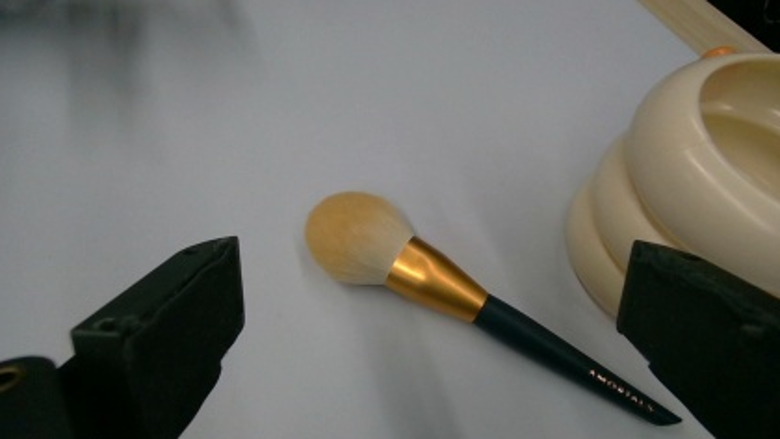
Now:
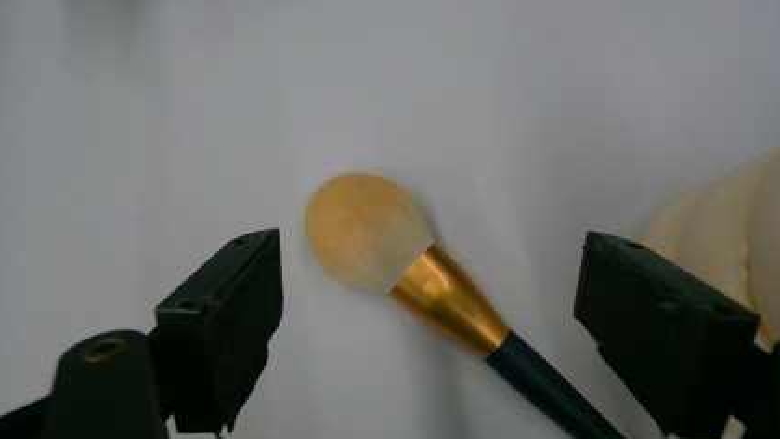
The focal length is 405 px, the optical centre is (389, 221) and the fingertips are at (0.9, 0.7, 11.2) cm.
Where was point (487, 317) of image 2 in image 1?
[468, 285]
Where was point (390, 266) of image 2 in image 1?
[382, 258]
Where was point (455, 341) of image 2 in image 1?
[445, 310]
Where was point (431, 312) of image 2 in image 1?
[421, 289]
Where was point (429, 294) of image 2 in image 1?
[418, 275]
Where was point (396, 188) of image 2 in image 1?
[378, 200]
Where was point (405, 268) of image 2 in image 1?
[393, 258]
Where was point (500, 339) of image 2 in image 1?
[482, 302]
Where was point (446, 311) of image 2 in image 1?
[434, 287]
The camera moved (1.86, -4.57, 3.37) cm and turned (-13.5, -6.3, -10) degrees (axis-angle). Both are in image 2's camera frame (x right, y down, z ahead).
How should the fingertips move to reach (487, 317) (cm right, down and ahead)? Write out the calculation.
In image 1: (468, 285)
Lens distortion: small
With the camera's turn undone = (468, 285) rotated by (13.5, 6.3, 10) degrees = (510, 207)
Shift in y = 207 - 317 = -110 px
Pixels from centre = 207 - 221 = -14 px
Depth = (focal length × move down - pixels from centre × move ahead) / shift = (405 × (-4.57) - (-14) × 3.37) / (-110) = (-1850.85 - (-47.18)) / (-110) = -1803.67 / (-110) = 16.4 cm
Right of the camera = (x - centre x) × depth / focal length = (487 - 389) × 16.4 / 405 = 4.0 cm
Down from the camera = (y - centre y) × depth / focal length = (317 - 221) × 16.4 / 405 = 3.9 cm
Offset = (right, down, depth) - fingertips = (4.0, 3.9, 16.4) - (0.9, 0.7, 11.2) = (3.1, 3.2, 5.2) cm
Is that point where the fingertips would close? no
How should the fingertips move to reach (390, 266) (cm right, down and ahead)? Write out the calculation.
In image 1: (382, 258)
Lens distortion: small
With the camera's turn undone = (382, 258) rotated by (13.5, 6.3, 10) degrees = (429, 165)
Shift in y = 165 - 266 = -101 px
Pixels from centre = 165 - 221 = -56 px
Depth = (focal length × move down - pixels from centre × move ahead) / shift = (405 × (-4.57) - (-56) × 3.37) / (-101) = (-1850.85 - (-188.72)) / (-101) = -1662.13 / (-101) = 16.5 cm
Right of the camera = (x - centre x) × depth / focal length = (390 - 389) × 16.5 / 405 = 0.0 cm
Down from the camera = (y - centre y) × depth / focal length = (266 - 221) × 16.5 / 405 = 1.8 cm
Offset = (right, down, depth) - fingertips = (0.0, 1.8, 16.5) - (0.9, 0.7, 11.2) = (-0.9, 1.1, 5.3) cm
Is that point where the fingertips would close? no
